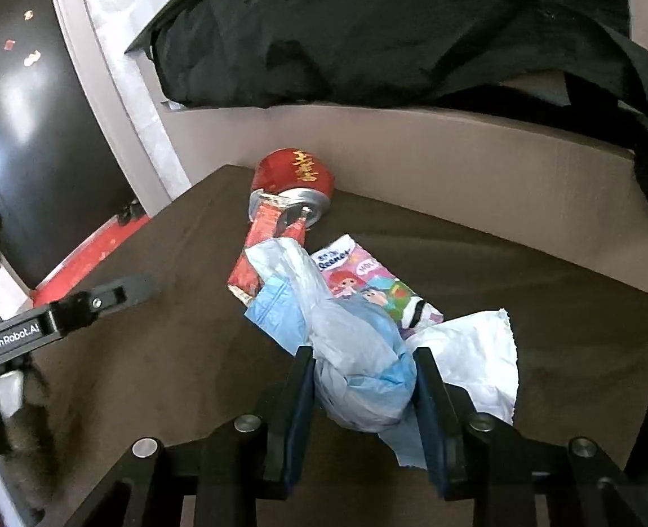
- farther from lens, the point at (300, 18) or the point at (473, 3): point at (300, 18)
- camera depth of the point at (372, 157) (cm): 31
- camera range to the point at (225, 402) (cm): 21
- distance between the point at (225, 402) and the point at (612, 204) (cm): 28
